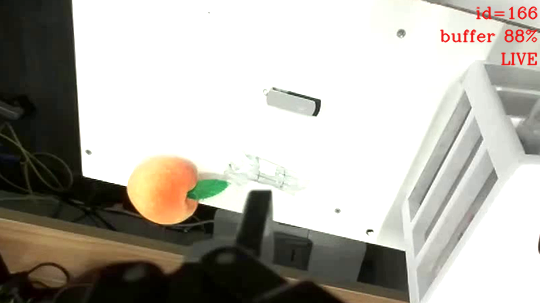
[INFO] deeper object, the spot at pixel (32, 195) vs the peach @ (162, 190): The spot at pixel (32, 195)
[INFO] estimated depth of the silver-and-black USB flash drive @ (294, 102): 20.2 inches
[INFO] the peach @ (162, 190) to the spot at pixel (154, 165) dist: 1.2 inches
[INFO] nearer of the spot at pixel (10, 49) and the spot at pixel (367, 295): The spot at pixel (367, 295)
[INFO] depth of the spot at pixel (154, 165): 21.4 inches
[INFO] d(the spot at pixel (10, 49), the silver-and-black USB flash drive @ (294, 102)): 47.1 inches
